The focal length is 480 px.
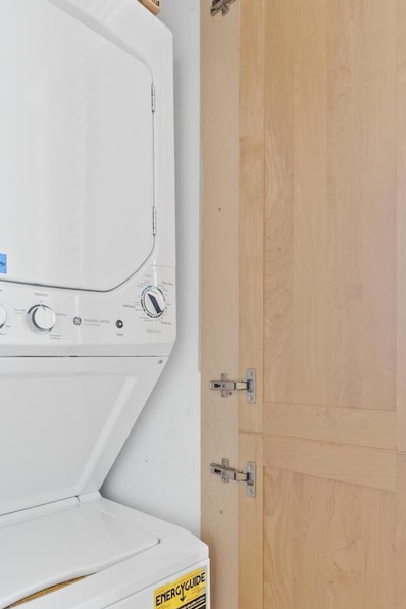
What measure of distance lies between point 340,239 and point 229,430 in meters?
0.59

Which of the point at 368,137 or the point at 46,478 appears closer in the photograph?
the point at 368,137

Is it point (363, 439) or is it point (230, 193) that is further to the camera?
point (230, 193)

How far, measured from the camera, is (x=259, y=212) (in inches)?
51.9

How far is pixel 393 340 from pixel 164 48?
3.49 feet

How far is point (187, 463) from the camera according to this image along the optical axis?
1.44 m

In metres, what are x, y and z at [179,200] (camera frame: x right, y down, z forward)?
(-0.08, -0.32, 1.57)

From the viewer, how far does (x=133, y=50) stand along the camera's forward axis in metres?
1.38

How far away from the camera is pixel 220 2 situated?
1.47 metres

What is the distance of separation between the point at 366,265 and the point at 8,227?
2.61 ft

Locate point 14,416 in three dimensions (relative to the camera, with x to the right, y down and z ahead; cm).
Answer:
(-47, 28, 116)

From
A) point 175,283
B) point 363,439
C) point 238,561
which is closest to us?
point 363,439

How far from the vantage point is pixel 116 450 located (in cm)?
149

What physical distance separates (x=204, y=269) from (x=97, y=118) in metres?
0.49

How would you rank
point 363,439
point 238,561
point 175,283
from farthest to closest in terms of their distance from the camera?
point 175,283, point 238,561, point 363,439

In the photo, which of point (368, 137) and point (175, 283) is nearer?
point (368, 137)

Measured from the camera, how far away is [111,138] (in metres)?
1.30

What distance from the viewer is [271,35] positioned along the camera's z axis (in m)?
1.36

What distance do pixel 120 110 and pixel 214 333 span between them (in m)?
0.65

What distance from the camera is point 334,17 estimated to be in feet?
4.00

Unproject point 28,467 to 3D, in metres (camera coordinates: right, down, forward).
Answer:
(-0.48, 0.45, 1.27)

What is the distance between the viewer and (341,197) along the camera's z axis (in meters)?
1.16

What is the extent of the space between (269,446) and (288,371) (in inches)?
8.1
